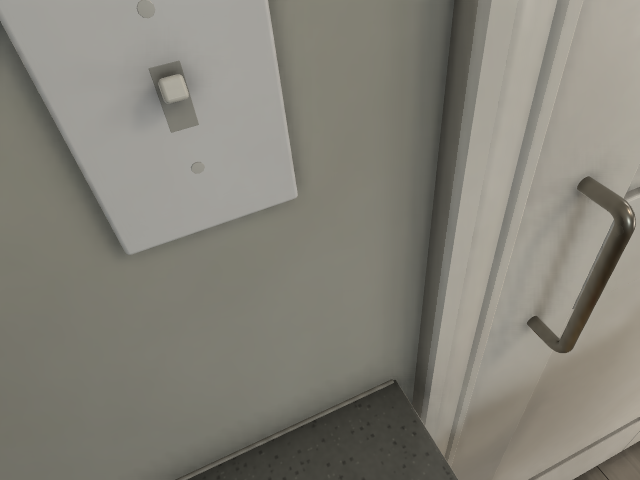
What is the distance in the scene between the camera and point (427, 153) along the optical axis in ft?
0.799

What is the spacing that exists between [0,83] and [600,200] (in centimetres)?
33.2

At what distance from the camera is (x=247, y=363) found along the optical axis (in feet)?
0.965

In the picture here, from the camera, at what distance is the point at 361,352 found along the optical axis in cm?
34.3

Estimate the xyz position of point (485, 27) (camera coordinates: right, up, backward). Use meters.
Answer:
(0.066, 0.085, -0.187)

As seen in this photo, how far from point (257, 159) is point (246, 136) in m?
0.012

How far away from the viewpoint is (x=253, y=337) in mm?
280

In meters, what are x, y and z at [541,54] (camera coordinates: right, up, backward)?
(0.105, 0.088, -0.222)

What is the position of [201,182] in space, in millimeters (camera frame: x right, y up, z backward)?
(-49, 24, -192)

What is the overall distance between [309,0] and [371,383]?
0.972ft

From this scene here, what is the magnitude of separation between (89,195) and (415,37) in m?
0.148

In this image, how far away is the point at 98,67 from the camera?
15.0 cm

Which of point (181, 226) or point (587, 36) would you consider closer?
point (181, 226)

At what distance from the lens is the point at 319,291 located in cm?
27.9

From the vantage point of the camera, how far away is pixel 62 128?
157 millimetres

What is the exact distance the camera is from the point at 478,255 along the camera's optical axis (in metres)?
0.300

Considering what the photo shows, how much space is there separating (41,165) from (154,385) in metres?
0.151

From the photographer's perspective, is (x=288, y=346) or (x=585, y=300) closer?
(x=288, y=346)

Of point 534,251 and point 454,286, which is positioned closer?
point 454,286

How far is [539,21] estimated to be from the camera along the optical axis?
0.206 m

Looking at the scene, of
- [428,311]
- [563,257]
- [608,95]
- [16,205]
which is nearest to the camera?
[16,205]

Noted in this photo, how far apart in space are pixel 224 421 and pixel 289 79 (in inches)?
9.51

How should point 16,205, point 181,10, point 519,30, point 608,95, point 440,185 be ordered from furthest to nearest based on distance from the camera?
point 608,95 → point 440,185 → point 519,30 → point 16,205 → point 181,10
